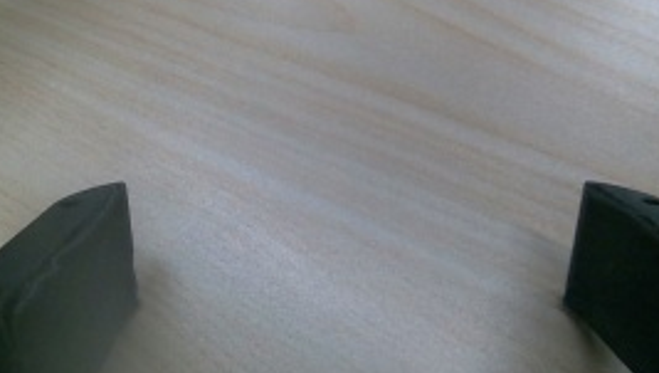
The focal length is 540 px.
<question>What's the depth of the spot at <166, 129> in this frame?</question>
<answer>122 mm.</answer>
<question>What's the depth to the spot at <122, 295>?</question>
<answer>91 mm.</answer>
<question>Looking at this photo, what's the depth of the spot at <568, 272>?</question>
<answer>109 mm.</answer>
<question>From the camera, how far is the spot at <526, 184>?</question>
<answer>118 mm.</answer>
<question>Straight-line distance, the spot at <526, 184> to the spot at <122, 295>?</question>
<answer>85 mm.</answer>
